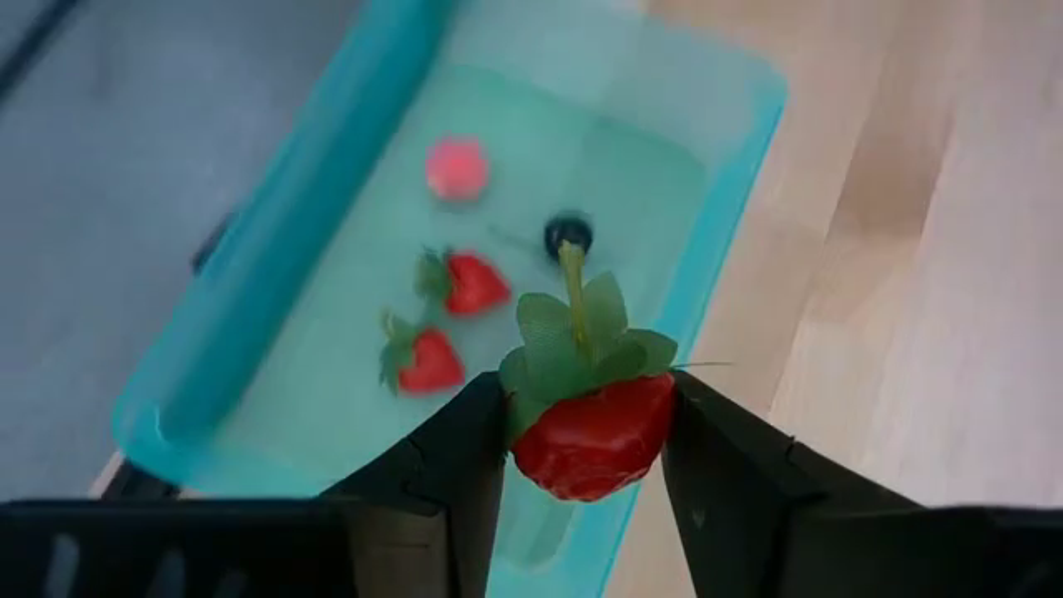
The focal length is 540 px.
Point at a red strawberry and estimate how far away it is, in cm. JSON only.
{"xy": [588, 449], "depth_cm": 8.5}
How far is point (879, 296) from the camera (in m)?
0.279
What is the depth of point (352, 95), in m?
0.249
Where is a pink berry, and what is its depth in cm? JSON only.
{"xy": [455, 168], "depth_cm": 26.4}
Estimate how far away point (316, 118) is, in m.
0.229
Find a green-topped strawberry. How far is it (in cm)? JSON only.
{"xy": [588, 384], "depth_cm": 8.7}
